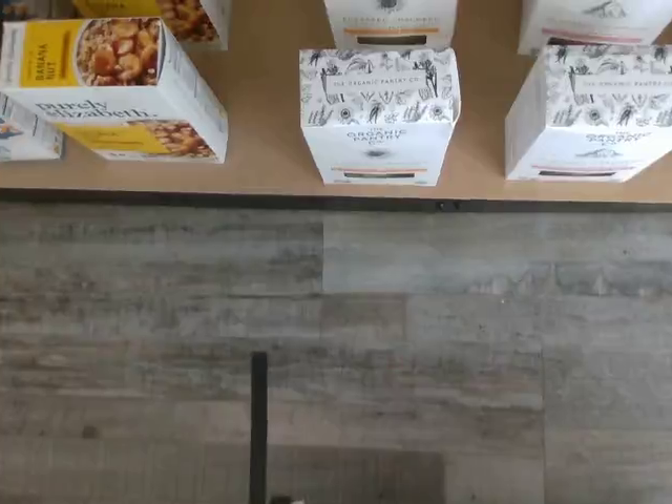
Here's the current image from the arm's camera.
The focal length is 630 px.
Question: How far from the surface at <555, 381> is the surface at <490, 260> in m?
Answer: 0.150 m

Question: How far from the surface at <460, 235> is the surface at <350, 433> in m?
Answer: 0.257 m

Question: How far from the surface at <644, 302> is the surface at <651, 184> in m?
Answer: 0.136 m

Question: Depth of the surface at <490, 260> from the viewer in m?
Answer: 0.723 m

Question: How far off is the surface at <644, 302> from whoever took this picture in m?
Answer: 0.704 m

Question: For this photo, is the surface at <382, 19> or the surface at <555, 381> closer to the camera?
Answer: the surface at <382, 19>

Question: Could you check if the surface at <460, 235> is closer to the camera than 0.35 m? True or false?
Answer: false

